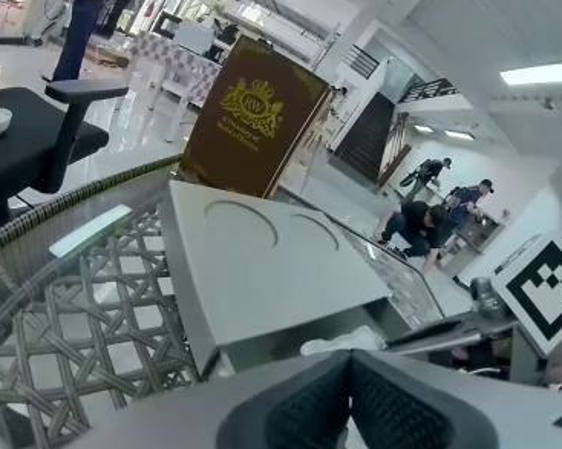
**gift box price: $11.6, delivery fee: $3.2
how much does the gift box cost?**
$11.6

**How much further from the camera does the spot at pixel (319, 71) appear to be than the brown upright box at pixel (250, 121)?**
Depth difference is 2.67 meters.

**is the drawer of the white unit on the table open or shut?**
open

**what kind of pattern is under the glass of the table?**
a criss-cross woven lattice

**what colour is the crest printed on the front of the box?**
the crest is gold.

**Could you estimate how far the spot at pixel (268, 268) is from the camera?**
Roughly 0.21 meters from the viewpoint.

**The spot at pixel (196, 43) — depth?**
That's 1.82 meters.

**Please report the distance between the lens and the spot at pixel (346, 198).**
Close to 3.58 meters.

